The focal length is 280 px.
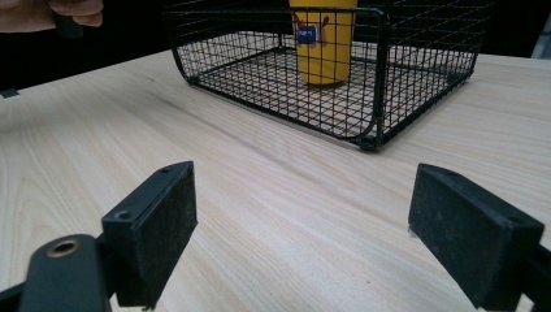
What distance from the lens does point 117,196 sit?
21.8cm

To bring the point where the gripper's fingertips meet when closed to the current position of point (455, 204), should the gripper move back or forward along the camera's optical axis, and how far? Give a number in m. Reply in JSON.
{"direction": "back", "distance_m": 0.037}

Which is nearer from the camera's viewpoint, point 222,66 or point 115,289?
point 115,289

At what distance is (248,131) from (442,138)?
17.2 cm

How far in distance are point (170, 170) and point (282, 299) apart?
0.091 metres

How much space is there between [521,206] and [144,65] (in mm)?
579

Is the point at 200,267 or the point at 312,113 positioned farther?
the point at 312,113

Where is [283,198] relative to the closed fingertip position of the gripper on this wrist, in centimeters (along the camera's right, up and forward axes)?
(-0.2, -2.1, 8.4)

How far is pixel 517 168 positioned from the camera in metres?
0.196

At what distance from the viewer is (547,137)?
22.2 centimetres

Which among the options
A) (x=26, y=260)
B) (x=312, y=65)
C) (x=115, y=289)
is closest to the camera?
(x=115, y=289)

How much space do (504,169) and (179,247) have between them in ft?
0.725

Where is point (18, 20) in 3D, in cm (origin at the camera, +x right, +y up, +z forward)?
(-27.1, 14.5, 29.8)

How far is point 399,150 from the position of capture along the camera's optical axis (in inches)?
8.96

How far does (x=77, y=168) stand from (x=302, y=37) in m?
0.264

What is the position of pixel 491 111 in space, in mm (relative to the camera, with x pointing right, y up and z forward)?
(206, 43, 264)

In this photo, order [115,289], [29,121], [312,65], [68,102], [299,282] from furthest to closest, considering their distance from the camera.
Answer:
[68,102] → [29,121] → [312,65] → [299,282] → [115,289]

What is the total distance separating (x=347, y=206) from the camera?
184 millimetres

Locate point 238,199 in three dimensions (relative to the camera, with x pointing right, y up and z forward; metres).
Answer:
(-0.025, -0.030, 0.200)

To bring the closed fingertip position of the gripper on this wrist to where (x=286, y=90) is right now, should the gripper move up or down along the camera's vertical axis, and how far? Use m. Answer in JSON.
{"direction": "up", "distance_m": 0.084}

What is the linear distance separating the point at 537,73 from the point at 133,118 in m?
0.477

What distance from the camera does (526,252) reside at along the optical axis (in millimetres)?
61

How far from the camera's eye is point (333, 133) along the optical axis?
243 mm

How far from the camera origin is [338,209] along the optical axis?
0.182 metres

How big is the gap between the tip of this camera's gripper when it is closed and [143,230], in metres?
0.063

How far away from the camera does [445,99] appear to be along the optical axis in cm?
29.4

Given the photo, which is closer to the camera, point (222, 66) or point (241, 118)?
point (241, 118)
